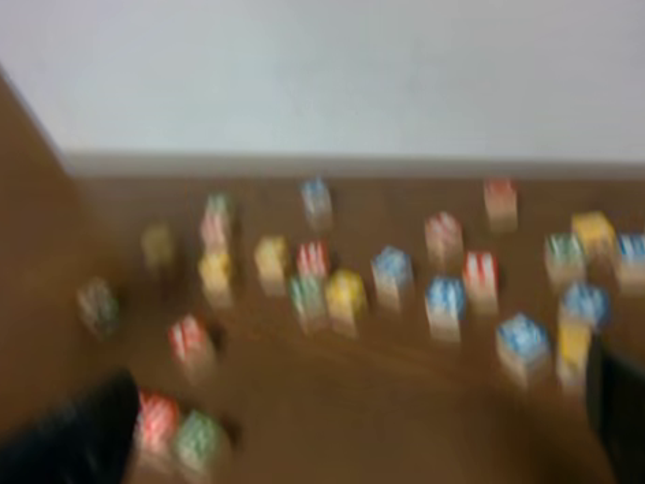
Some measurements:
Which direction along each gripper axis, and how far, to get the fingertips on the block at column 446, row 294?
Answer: You'd move 0.082 m right, 0.147 m down and 0.278 m forward.
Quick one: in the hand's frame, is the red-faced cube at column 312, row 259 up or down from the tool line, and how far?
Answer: Go 0.153 m down.
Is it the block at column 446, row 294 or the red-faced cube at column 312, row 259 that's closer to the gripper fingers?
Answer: The block, it's closer.
